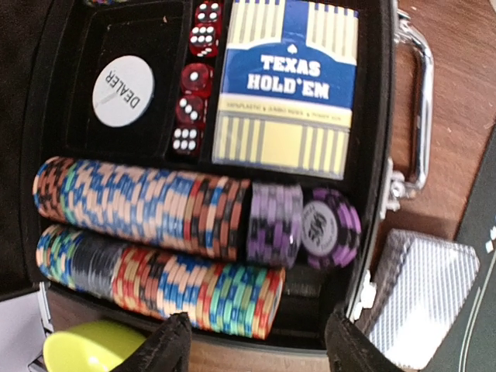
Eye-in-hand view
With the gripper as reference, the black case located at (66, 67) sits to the left.
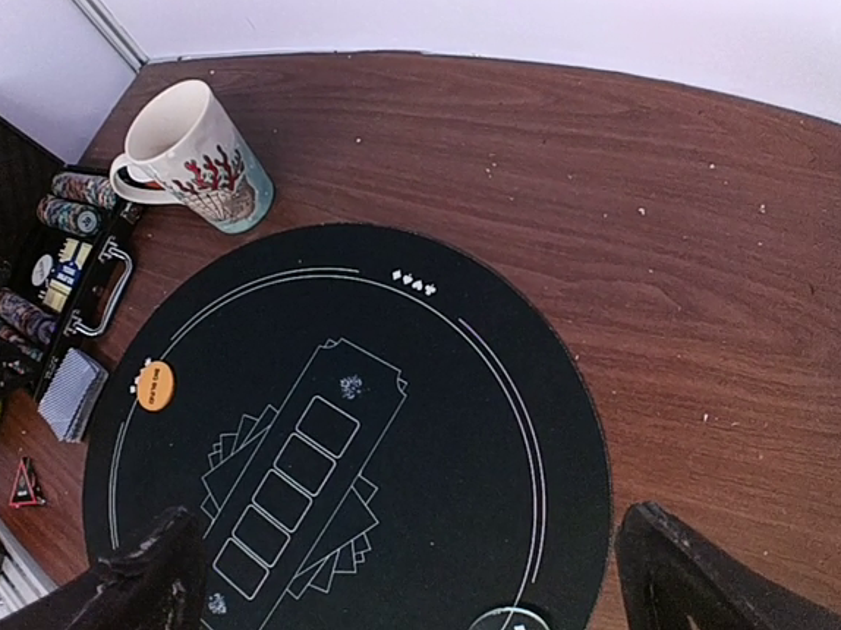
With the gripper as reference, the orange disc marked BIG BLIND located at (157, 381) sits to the left.
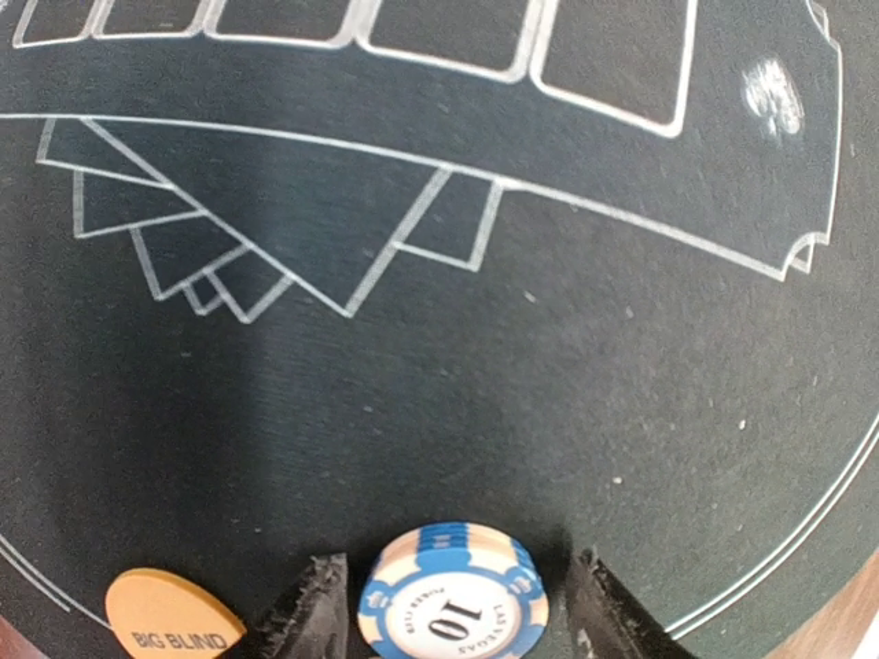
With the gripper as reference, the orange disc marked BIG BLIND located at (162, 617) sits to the left.
